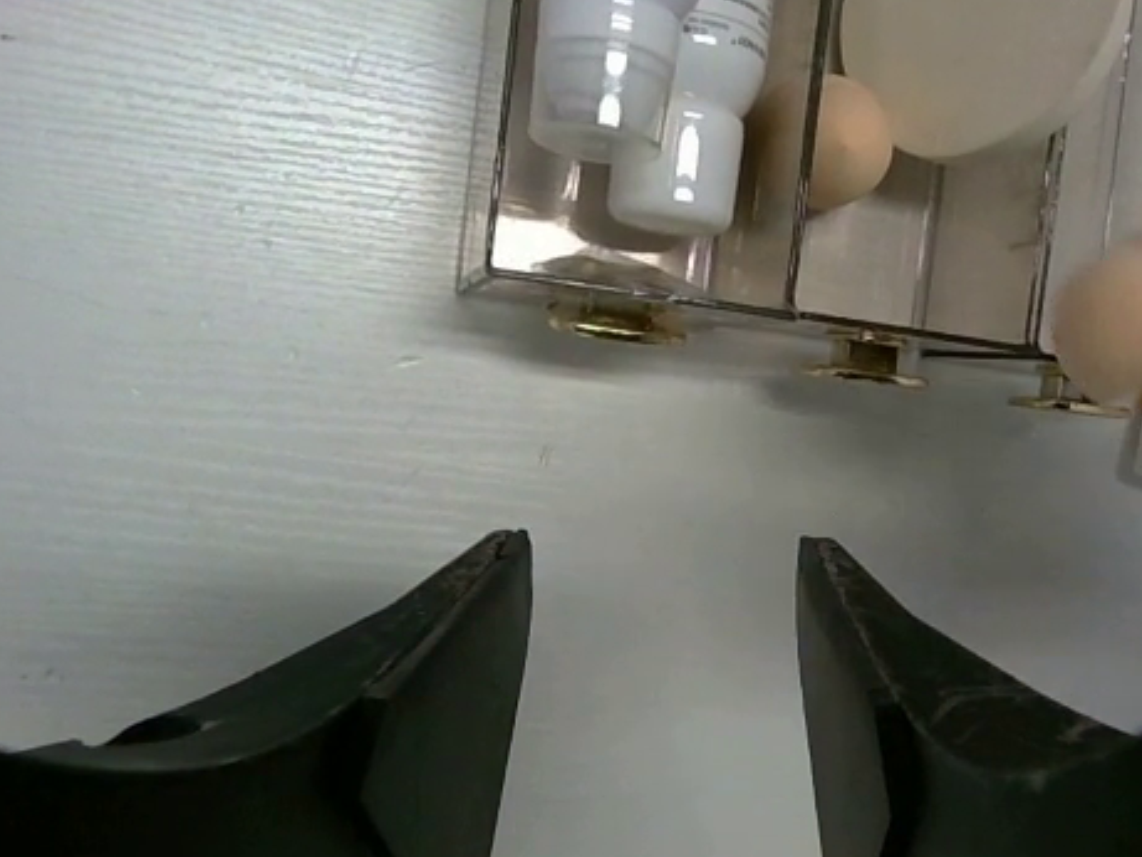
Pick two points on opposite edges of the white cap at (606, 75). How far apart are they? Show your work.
Physical size ≈ 3.2 cm
Endpoints: (536, 70), (672, 80)
Size in pixels = sqrt((672 - 536)^2 + (80 - 70)^2) = 136 px
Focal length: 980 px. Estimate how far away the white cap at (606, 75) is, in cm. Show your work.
Distance = focal length * physical size / size in pixels = 980 * 3.2 / 136 = 23.1 cm
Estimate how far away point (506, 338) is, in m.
0.289
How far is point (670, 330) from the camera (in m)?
0.265
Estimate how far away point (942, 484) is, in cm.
34.9
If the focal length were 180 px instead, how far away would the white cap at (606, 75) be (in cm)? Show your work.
Distance = focal length * physical size / size in pixels = 180 * 3.2 / 136 = 4.2 cm
